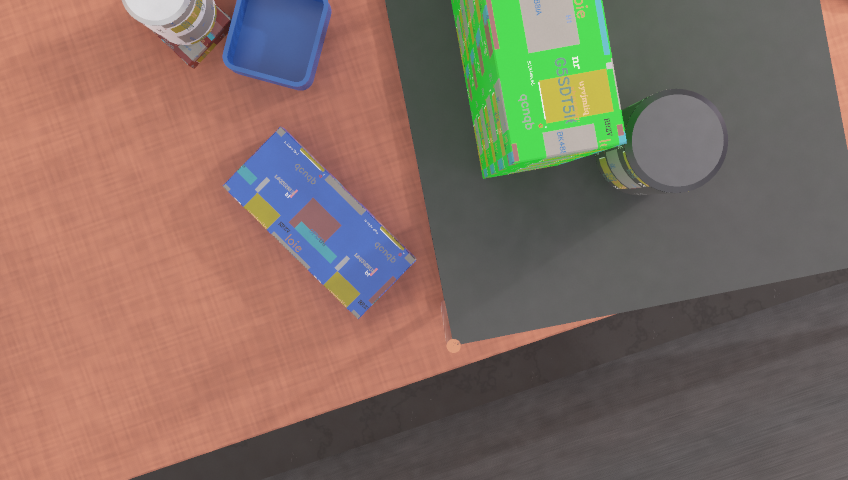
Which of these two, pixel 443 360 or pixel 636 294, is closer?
pixel 636 294

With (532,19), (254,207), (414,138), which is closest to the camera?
(532,19)

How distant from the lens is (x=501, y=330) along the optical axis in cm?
77.9

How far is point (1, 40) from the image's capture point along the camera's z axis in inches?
43.25

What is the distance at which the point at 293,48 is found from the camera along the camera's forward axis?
1.095 metres

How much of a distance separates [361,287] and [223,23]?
1.008 ft

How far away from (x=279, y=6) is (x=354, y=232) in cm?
25.3

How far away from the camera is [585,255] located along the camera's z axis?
2.550 feet

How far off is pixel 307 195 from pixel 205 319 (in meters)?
0.177

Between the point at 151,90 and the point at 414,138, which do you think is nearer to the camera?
the point at 414,138

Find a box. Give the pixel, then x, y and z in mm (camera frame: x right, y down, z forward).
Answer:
[319,222], at (-108, -18, 1070)

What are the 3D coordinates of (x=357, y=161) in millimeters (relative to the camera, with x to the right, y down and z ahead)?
(-71, -84, 1102)

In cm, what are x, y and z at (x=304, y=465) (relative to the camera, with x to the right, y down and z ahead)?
(-20.2, 38.1, 175.0)

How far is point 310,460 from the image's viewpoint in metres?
1.753

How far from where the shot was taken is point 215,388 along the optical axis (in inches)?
43.69

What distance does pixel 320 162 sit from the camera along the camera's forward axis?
1.102 m

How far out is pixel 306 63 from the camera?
1096 millimetres

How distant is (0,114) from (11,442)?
35.1 centimetres
